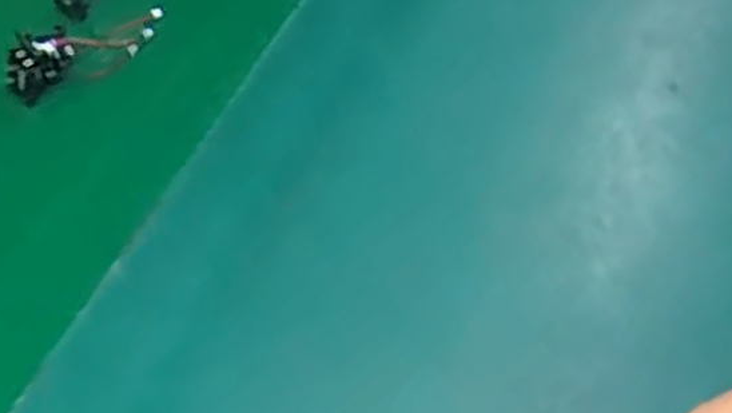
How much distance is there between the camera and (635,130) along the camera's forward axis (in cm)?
48.5

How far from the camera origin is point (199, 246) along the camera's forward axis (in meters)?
0.43

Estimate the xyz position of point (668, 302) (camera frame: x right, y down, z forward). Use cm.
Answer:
(14.4, 4.6, 46.3)

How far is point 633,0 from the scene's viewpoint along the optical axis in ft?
1.72

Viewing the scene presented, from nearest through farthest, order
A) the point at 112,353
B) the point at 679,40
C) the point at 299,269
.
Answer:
the point at 112,353, the point at 299,269, the point at 679,40

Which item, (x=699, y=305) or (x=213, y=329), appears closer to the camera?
(x=213, y=329)

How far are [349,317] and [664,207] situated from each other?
163mm

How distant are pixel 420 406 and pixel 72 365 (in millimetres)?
146

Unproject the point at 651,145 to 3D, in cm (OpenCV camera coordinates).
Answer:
(14.2, -3.0, 48.1)

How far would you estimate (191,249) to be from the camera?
1.409ft

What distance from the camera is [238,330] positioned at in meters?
0.42

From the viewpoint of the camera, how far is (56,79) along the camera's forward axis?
0.50 meters

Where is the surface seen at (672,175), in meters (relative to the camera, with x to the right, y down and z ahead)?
(0.150, -0.015, 0.474)

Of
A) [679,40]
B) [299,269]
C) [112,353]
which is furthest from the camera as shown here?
[679,40]

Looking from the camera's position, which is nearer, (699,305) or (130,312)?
(130,312)

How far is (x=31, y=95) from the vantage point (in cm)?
49.6

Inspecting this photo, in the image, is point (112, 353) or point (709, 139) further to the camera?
point (709, 139)

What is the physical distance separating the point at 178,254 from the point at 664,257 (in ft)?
0.74

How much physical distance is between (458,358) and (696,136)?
15.8cm

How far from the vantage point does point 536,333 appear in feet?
1.51

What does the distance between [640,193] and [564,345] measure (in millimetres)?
88

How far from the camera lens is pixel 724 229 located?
46.6cm

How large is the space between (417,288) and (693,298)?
0.433 feet
